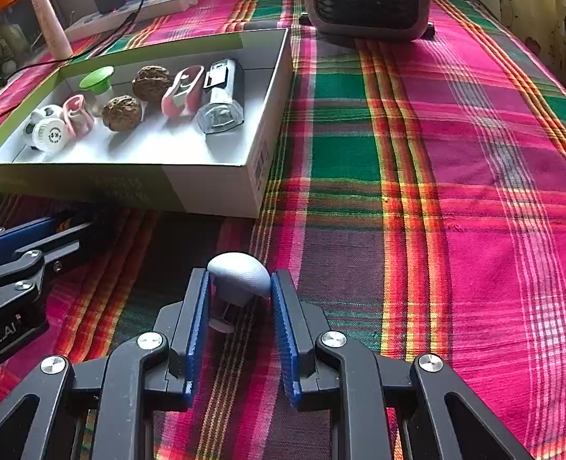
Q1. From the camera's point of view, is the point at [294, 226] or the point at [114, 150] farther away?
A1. The point at [114, 150], it's more distant.

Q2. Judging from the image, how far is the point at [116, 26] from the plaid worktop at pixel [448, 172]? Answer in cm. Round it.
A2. That's roughly 52 cm.

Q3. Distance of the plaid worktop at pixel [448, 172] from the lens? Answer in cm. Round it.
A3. The depth is 16 cm.

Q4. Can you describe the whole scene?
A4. A dark gripper with blue-edged fingers is positioned around a small white object with a rounded top, on a bright pink, green and yellow plaid cloth. Behind it is an open box with a white inside, holding small things such as two walnut-like brown items, pink pieces and a silver and clear object. Part of another dark mechanical arm shows at the left, and a dark device stands at the back.

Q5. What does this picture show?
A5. A robot gripper is closed around or reaching for a small white round-topped object on a table covered with a colourful plaid cloth, near an open box of small items.

